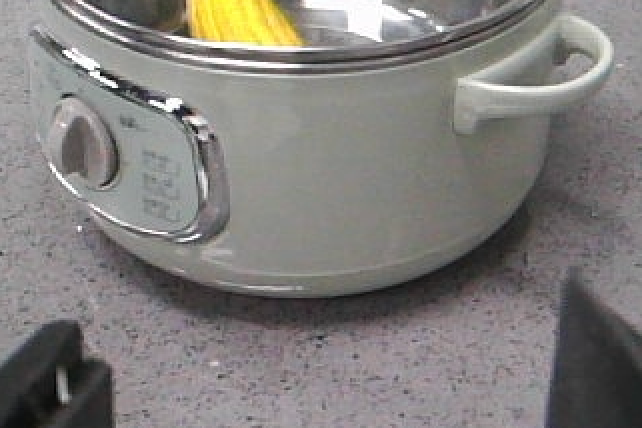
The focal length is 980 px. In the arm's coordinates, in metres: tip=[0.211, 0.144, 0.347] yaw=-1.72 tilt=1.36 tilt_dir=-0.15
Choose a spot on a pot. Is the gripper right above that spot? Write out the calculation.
Pot: pixel (295, 141)
Where the gripper would land: below the picture
Error right in the picture ≈ -0.009 m
Error up in the picture ≈ 0.222 m
Picture right, in the arm's axes = (cos(yaw), sin(yaw)) = (cos(-1.72), sin(-1.72)) = (-0.149, -0.989)
Picture up, in the arm's axes = (-sin(yaw), cos(yaw)) = (0.989, -0.149)
Move = error right × picture right + error up × picture up = -0.009 × (-0.149, -0.989) + 0.222 × (0.989, -0.149) = (0.221, -0.024) m
Target = tip + move = (0.211, 0.144) + (0.221, -0.024) = (0.432, 0.120) m
Length of the move = √(0.221² + (-0.024)²) = 0.222 m
Lined up (within 0.02 m)? 0.222 ≥ 0.02, so no
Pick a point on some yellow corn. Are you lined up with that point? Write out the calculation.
Yellow corn: pixel (237, 9)
Where the gripper would land: below the picture
Error right in the picture ≈ -0.038 m
Error up in the picture ≈ 0.344 m
Picture right, in the arm's axes = (cos(yaw), sin(yaw)) = (cos(-1.72), sin(-1.72)) = (-0.149, -0.989)
Picture up, in the arm's axes = (-sin(yaw), cos(yaw)) = (0.989, -0.149)
Move = error right × picture right + error up × picture up = -0.038 × (-0.149, -0.989) + 0.344 × (0.989, -0.149) = (0.346, -0.014) m
Target = tip + move = (0.211, 0.144) + (0.346, -0.014) = (0.557, 0.130) m
Length of the move = √(0.346² + (-0.014)²) = 0.346 m
Lined up (within 0.02 m)? 0.346 ≥ 0.02, so no
